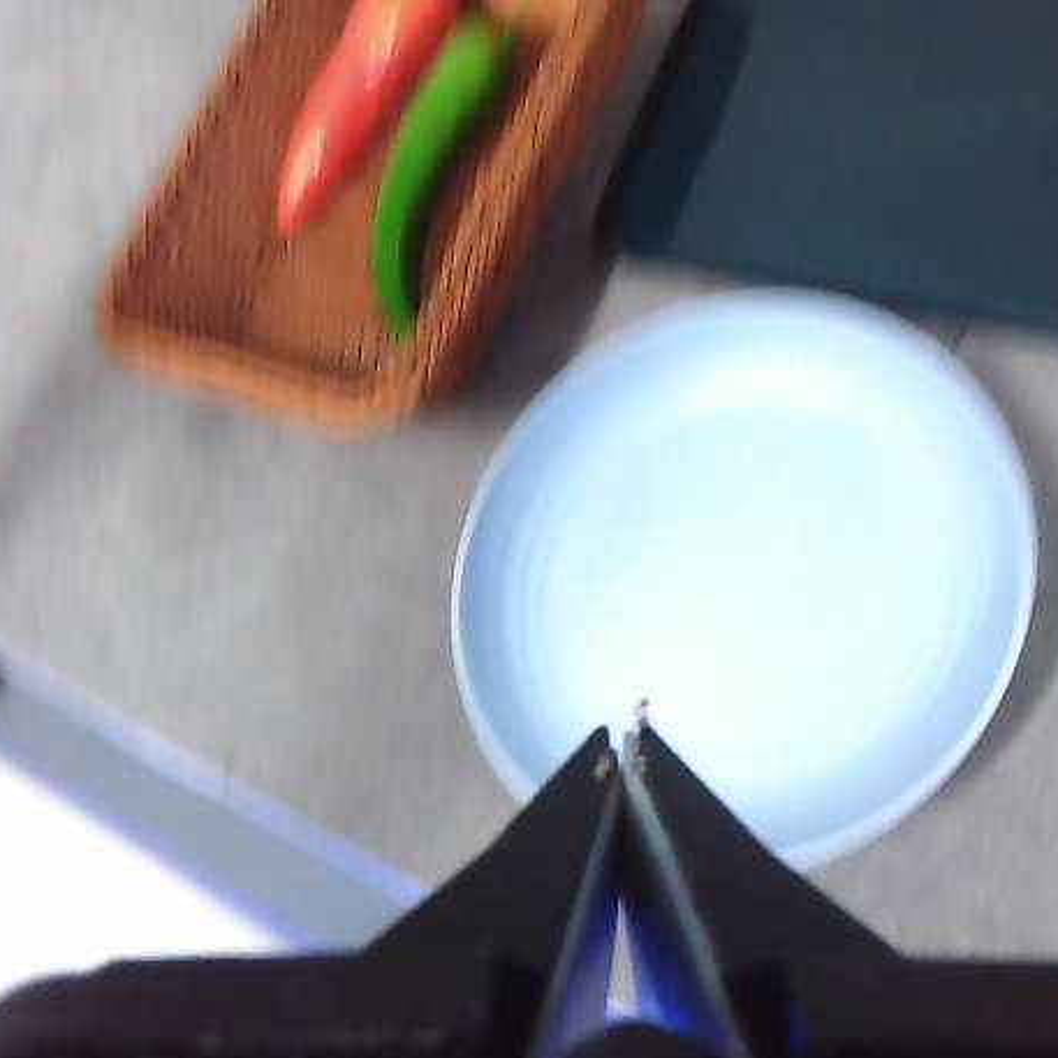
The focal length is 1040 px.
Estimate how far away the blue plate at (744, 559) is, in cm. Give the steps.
True span ≈ 20.1 cm
Edge pixels: (476, 500), (1027, 634)
Span in the image = √((1027 - 476)² + (634 - 500)²) = 567 px
Distance from the camera = focal length × true span / span in the image = 1040 × 20.1 / 567 = 36.9 cm
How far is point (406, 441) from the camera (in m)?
0.446
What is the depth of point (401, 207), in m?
0.449
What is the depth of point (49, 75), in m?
0.659
